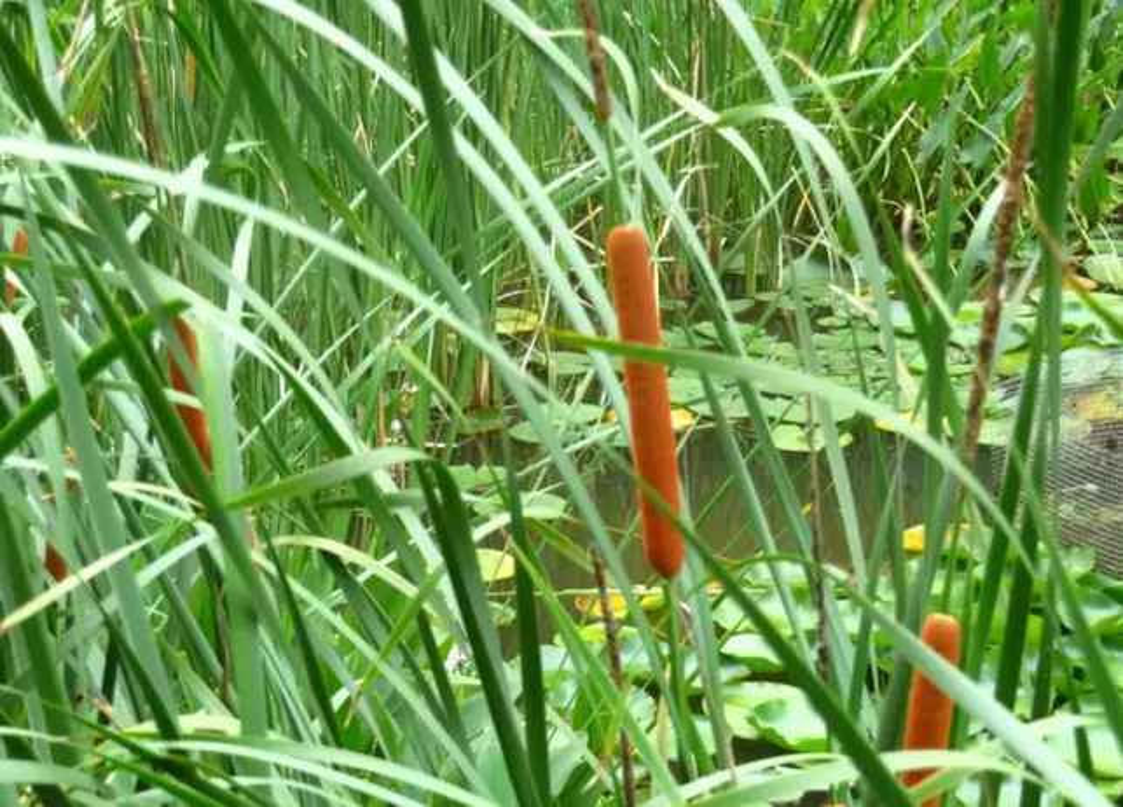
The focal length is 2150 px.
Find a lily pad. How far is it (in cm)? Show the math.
Pixel: (778, 715)
Endpoints: (729, 687), (825, 739)
Apparent size = √((825 - 729)² + (739 - 687)²) = 109 px
Actual size ≈ 10.0 cm
Depth = focal length · actual size / apparent size = 2150 · 10.0 / 109 = 197.2 cm
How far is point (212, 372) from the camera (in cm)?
101.1
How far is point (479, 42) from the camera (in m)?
2.423
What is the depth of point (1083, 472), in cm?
243.1
